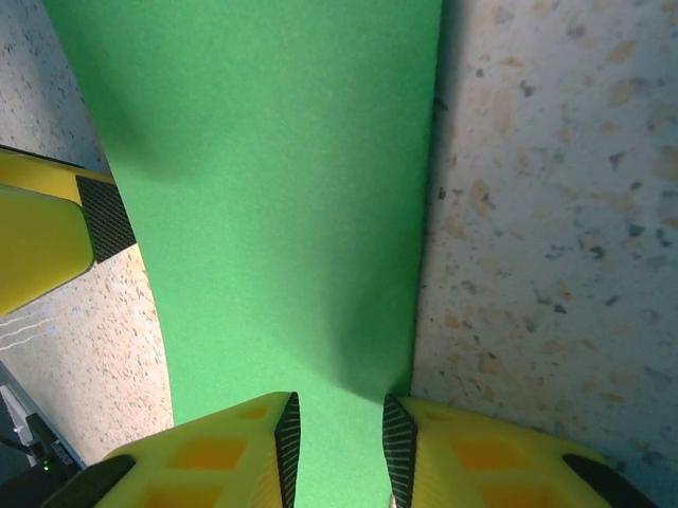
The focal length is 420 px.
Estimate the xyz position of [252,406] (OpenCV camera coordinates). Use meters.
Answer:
(-0.017, 0.029, 0.080)

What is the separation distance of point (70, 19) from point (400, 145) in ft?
0.408

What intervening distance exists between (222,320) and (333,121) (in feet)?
0.240

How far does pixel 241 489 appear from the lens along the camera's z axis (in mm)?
55

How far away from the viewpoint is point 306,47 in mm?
75

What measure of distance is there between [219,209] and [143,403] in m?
0.146

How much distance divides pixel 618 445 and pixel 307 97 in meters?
0.078

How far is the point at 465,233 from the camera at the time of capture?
6.9 cm

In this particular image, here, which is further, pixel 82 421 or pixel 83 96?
pixel 82 421

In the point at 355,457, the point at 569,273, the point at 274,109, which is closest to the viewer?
the point at 569,273

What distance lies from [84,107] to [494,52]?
0.477ft

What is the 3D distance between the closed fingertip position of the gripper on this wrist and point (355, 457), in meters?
0.021

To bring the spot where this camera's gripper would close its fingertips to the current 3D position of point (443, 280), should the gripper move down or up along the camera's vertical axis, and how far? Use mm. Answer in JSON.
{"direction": "up", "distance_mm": 31}

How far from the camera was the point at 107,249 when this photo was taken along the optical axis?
13.7cm

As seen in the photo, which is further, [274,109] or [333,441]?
[333,441]

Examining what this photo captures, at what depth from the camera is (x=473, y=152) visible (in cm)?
6.4

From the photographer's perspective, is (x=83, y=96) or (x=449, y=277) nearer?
(x=449, y=277)

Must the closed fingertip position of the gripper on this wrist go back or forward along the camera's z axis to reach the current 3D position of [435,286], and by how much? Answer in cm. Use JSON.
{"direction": "back", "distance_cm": 1.8}

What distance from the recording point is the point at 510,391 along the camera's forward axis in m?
0.072

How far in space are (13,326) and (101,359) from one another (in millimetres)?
240

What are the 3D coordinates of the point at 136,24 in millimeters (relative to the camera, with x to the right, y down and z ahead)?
(-53, -61, 107)

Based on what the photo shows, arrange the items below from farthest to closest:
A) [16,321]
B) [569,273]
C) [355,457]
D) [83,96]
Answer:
[16,321], [83,96], [355,457], [569,273]

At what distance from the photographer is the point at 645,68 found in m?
0.048

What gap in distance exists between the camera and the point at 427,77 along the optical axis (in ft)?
0.209

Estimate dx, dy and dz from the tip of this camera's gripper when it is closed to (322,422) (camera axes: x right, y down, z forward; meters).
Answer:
(-0.006, 0.009, 0.017)

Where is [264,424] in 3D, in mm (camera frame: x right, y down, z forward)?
(-13, 29, 73)

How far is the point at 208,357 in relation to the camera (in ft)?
0.454
